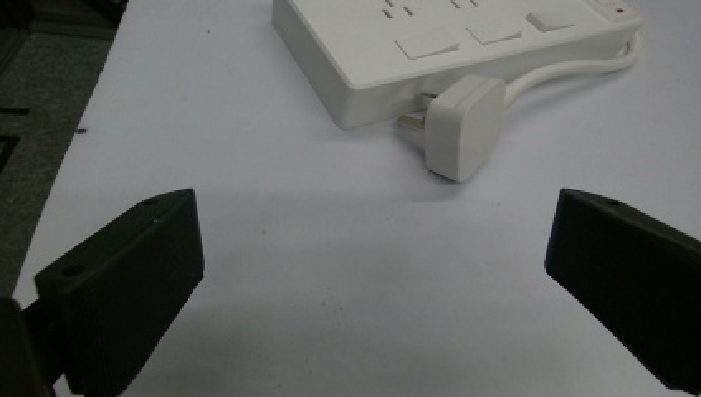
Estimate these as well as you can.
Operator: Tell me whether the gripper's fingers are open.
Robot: Yes, they are apart.
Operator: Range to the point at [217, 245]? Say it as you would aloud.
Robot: twelve centimetres
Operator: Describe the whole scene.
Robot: A white power strip with its plug and cord lies on a pale, flat surface near the top of the view. Two dark gripper fingers reach in from the left and right with nothing between them. A darker floor shows at the upper left.
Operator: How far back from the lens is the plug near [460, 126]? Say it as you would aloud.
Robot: thirteen centimetres
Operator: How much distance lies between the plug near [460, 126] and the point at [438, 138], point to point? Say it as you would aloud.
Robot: one centimetre
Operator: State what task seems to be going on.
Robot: Possibly reaching for a plug or power strip.
